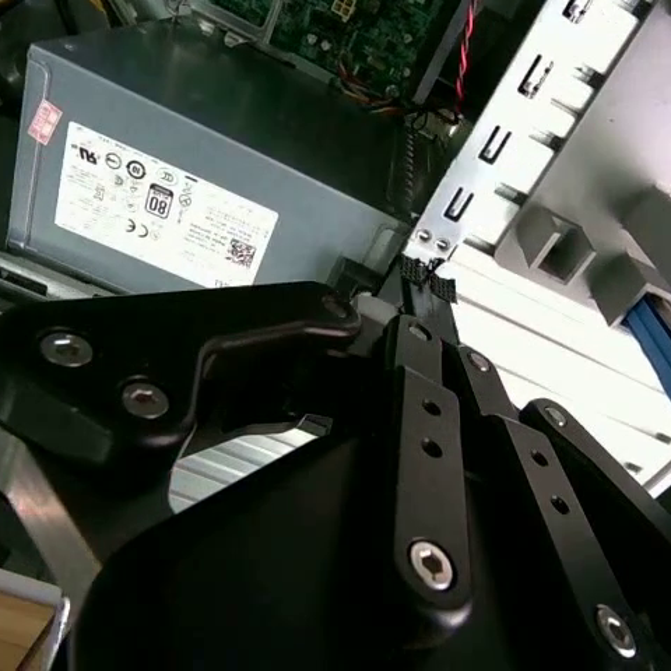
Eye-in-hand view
The white label located at 123,199 — real length?
A. 15.8 cm
B. 66.8 cm
C. 7.7 cm
D. 32.5 cm
Answer: C
Quick one: depth of the white label located at 123,199?
A. 20.3 cm
B. 44.0 cm
C. 4.3 cm
D. 9.3 cm
Answer: A
